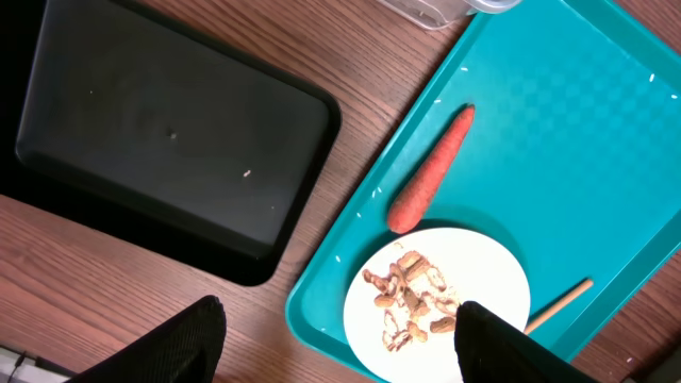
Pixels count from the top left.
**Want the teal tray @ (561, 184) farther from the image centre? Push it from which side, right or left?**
left

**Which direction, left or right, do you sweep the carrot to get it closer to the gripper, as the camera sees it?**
left

